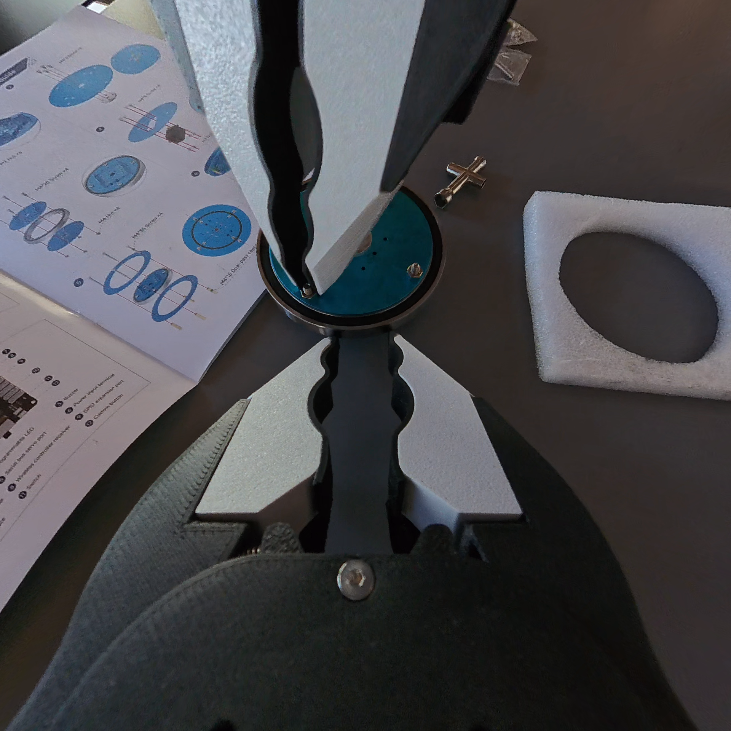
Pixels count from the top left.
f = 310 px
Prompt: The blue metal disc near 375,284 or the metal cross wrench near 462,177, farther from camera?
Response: The metal cross wrench.

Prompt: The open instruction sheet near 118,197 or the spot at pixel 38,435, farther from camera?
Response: The open instruction sheet near 118,197.

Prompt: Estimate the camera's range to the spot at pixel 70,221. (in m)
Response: Around 0.181 m.

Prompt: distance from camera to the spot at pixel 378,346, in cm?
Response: Around 16.2 cm.

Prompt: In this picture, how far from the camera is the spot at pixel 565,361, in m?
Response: Around 0.149 m.

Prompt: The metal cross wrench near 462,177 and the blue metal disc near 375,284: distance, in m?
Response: Around 0.108 m.

